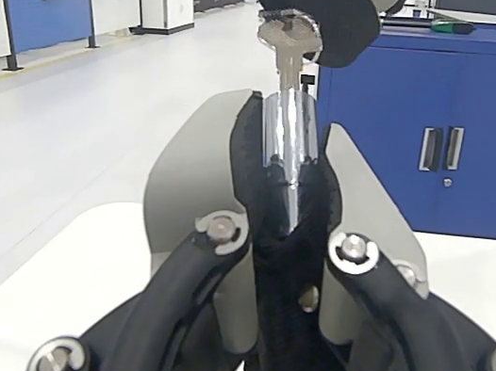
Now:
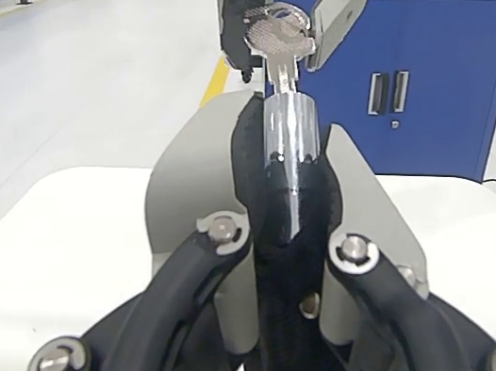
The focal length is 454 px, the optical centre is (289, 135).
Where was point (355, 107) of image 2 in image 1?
[405, 162]
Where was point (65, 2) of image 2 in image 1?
[129, 47]
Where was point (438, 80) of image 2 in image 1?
[495, 139]
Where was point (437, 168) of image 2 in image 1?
[492, 231]
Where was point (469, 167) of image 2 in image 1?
out of view
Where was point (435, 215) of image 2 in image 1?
[493, 282]
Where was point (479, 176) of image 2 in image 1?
out of view
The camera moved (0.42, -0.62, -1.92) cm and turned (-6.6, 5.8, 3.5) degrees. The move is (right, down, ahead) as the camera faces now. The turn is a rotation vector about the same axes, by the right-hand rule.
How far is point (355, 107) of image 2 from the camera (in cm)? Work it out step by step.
In image 1: (405, 162)
Lens distortion: small
Corrected for the turn = (405, 162) rotated by (6.6, -5.8, -3.5) degrees = (357, 104)
Disparity in y = 104 - 107 = -3 px, too small to triangulate
Estimated depth ~ 116.0 cm
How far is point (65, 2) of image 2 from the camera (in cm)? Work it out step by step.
In image 1: (129, 47)
Lens distortion: small
Corrected for the turn = (129, 47) rotated by (6.6, -5.8, -3.5) degrees = (62, -2)
Disparity in y = -2 - 2 = -4 px, too small to triangulate
Estimated depth ~ 512.8 cm
